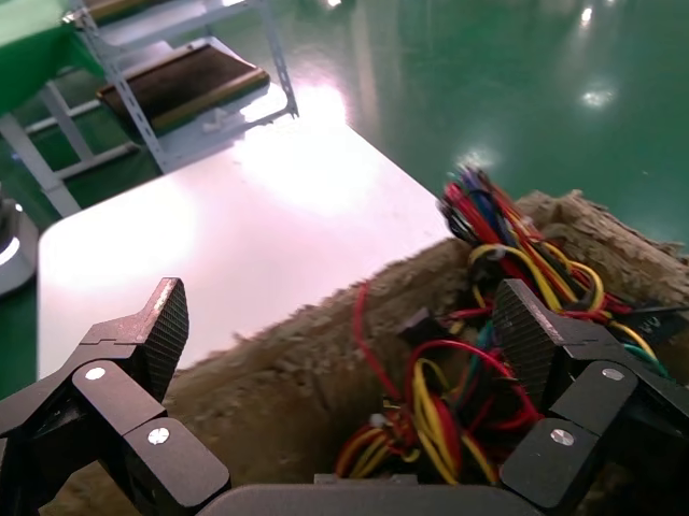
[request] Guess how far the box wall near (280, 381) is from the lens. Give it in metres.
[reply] Approximately 0.21 m.
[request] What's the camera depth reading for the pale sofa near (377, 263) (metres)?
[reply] No pale sofa in this image.
